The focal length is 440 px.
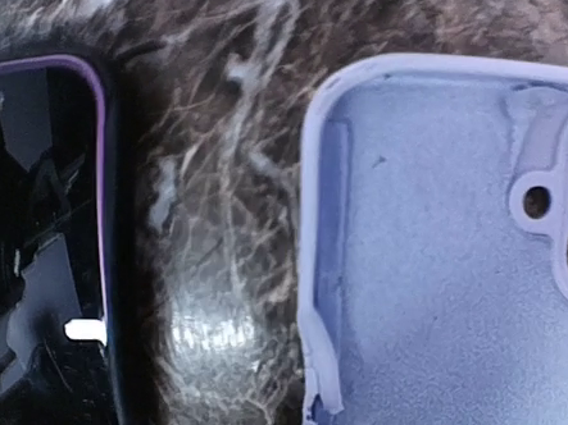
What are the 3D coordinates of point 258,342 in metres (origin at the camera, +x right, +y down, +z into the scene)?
(-0.006, 0.028, 0.092)

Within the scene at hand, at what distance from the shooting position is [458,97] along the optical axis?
0.246ft

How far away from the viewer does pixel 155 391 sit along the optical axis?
0.099 meters

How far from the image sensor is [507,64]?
0.070m

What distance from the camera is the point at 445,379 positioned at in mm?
83

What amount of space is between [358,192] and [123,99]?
0.172ft

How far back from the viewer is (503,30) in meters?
0.072

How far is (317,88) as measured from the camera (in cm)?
8.0

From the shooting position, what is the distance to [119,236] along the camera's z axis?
0.285ft

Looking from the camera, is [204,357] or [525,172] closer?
[525,172]

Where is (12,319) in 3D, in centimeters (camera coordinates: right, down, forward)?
(-6.6, 2.4, 9.0)

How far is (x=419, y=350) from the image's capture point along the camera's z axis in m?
0.083

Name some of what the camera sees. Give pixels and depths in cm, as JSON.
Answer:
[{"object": "lilac phone case", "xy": [485, 309], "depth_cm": 7.9}, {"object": "black slab", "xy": [16, 296], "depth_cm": 8.9}]

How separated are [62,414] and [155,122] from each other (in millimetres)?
75

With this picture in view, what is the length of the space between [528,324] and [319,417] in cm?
4.9

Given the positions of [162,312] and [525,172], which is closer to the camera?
[525,172]
